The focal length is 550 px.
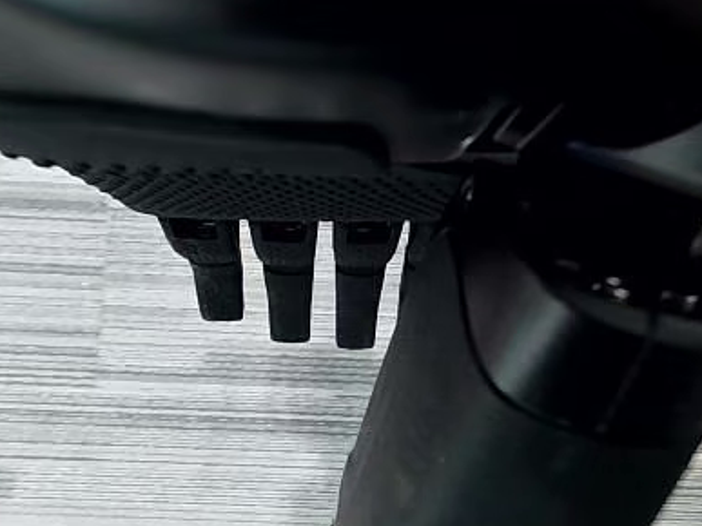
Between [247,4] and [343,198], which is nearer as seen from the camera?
[247,4]

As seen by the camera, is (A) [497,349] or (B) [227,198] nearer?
(A) [497,349]

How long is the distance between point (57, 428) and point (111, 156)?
1.816 ft

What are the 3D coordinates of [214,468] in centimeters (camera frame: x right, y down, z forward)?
(-13.2, 20.1, 51.5)

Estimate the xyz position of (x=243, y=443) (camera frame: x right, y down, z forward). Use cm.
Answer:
(-10.5, 17.7, 52.2)

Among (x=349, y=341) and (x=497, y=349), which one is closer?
(x=497, y=349)

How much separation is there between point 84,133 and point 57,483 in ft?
1.848

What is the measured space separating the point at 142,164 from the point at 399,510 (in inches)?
2.13

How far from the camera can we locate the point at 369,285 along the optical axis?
0.544 ft

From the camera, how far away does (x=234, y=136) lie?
61mm

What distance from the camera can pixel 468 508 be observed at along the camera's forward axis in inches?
2.29

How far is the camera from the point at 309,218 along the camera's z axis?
92mm

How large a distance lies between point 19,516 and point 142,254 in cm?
28.0

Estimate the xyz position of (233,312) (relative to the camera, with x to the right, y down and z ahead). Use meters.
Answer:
(-0.040, 0.017, 0.184)

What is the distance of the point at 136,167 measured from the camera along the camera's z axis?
0.072 meters

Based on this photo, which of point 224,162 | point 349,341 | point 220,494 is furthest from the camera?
point 220,494

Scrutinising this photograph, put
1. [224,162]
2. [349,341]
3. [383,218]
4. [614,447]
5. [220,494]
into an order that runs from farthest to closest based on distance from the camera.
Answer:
[220,494] → [349,341] → [383,218] → [224,162] → [614,447]

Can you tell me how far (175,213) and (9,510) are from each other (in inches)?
21.94

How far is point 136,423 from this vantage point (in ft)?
1.722

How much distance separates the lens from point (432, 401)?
0.060 metres

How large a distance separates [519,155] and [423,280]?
17 mm

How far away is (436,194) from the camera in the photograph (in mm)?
77

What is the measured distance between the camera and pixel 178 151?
0.065 m
